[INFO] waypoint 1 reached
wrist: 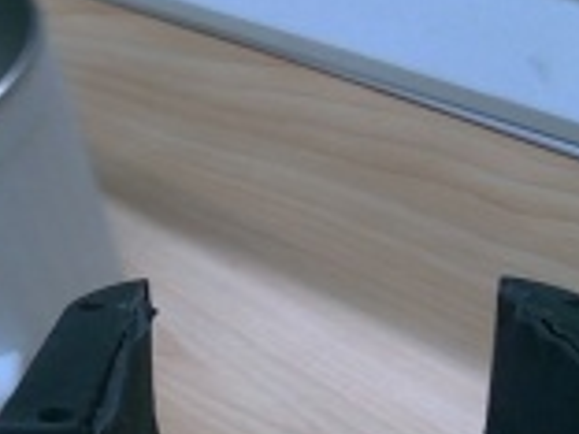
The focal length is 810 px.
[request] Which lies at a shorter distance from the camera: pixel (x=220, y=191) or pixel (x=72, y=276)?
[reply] pixel (x=72, y=276)
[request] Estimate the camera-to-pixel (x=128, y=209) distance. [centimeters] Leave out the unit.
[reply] 29.2
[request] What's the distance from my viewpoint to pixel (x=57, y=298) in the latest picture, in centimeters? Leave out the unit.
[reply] 22.0
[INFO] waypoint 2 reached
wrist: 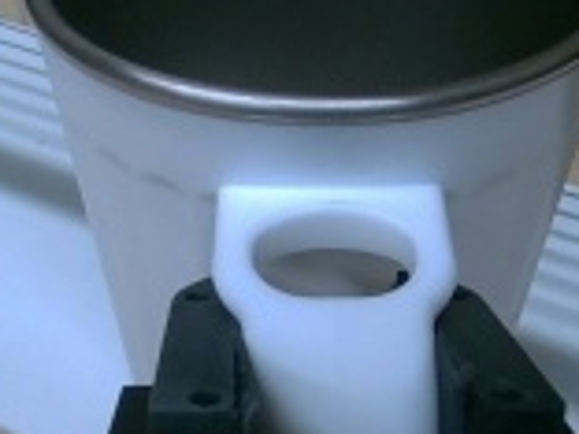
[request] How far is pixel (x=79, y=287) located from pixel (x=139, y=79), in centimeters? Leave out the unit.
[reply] 14.3
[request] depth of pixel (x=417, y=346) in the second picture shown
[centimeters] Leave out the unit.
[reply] 8.2
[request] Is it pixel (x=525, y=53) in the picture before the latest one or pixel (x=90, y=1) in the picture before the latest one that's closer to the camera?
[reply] pixel (x=525, y=53) in the picture before the latest one
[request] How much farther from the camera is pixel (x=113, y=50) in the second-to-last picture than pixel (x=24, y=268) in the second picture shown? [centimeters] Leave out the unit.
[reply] 12.7
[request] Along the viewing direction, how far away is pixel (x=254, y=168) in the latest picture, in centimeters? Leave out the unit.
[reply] 9.7
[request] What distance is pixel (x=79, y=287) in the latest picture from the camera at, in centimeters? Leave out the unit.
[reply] 22.6
